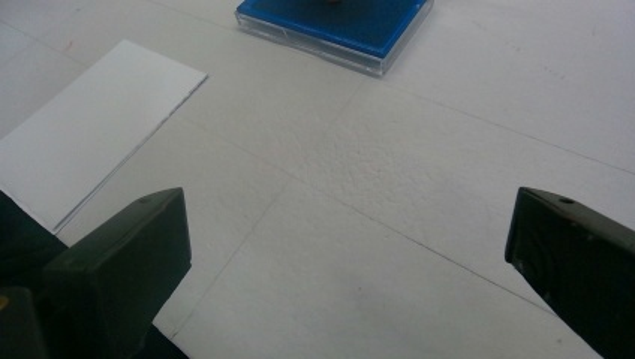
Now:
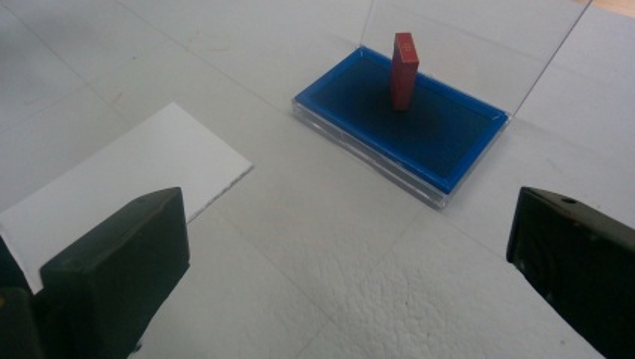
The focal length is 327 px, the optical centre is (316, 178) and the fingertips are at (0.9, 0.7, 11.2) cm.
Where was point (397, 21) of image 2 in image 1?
out of view
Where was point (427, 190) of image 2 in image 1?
[366, 61]
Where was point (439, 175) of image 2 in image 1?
[374, 44]
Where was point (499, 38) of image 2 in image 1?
out of view
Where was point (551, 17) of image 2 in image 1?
out of view
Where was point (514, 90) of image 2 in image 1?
out of view
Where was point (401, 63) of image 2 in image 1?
out of view
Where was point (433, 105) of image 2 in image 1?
out of view
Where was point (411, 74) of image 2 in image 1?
out of view
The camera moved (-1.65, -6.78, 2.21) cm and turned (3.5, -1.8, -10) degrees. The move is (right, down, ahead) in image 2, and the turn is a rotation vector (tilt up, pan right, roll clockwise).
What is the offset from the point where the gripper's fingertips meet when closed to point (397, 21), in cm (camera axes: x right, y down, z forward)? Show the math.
Match in image 1: out of view, so can't triangulate
Depth by eye ≈ 29.4 cm
Right of the camera ≈ 7.3 cm
Down from the camera ≈ -14.3 cm
Offset = (right, down, depth) - fingertips = (7.3, -14.3, 29.4) - (0.9, 0.7, 11.2) = (6.4, -15.0, 18.2) cm
Between the fingers? no
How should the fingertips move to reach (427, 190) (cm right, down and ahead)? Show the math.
Match in image 1: (366, 61)
Lens distortion: small
With the camera's turn undone = (366, 61) rotated by (-3.5, 1.8, 10) degrees = (393, 93)
Shift in y = 93 - 190 = -97 px
Pixels from centre = 93 - 178 = -85 px
Depth = (focal length × move down - pixels from centre × move ahead) / shift = (327 × (-6.78) - (-85) × 2.21) / (-97) = (-2217.06 - (-187.85)) / (-97) = -2029.21 / (-97) = 20.9 cm
Right of the camera = (x - centre x) × depth / focal length = (427 - 316) × 20.9 / 327 = 7.1 cm
Down from the camera = (y - centre y) × depth / focal length = (190 - 178) × 20.9 / 327 = 0.8 cm
Offset = (right, down, depth) - fingertips = (7.1, 0.8, 20.9) - (0.9, 0.7, 11.2) = (6.2, 0.1, 9.7) cm
Between the fingers? no
